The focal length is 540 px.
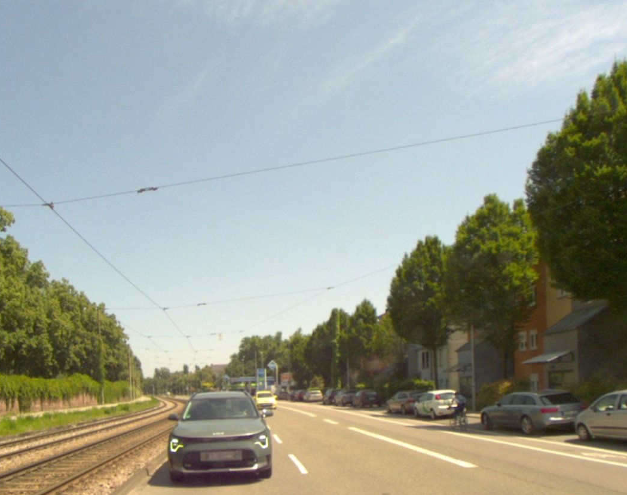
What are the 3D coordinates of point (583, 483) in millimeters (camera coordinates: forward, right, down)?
(8929, 4355, 3848)

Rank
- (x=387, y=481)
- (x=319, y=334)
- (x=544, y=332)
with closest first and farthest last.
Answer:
(x=387, y=481), (x=544, y=332), (x=319, y=334)

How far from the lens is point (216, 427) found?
8996 millimetres

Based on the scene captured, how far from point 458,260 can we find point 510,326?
16.1 feet

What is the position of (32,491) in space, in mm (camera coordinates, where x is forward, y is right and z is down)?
(8569, -5125, 4292)

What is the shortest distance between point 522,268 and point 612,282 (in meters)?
11.1

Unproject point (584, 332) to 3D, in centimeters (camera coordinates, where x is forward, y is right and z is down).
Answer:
(2660, 1206, 408)

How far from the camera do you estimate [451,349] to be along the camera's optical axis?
4608 cm

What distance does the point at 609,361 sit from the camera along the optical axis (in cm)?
2649

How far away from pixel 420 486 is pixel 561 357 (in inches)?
838

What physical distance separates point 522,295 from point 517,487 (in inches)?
957

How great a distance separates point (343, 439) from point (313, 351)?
61380 mm

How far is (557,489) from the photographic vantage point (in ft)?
27.2

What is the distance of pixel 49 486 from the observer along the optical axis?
356 inches

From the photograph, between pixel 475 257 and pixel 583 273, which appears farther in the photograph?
pixel 475 257

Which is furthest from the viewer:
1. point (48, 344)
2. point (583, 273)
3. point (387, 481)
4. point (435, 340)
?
point (48, 344)

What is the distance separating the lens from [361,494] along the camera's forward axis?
25.9 feet

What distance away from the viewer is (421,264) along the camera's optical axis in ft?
141

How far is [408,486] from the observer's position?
855cm

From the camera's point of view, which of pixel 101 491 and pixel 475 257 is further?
pixel 475 257

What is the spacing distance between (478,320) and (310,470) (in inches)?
914

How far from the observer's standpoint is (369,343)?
59991 millimetres

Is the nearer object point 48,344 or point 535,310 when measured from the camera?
point 535,310
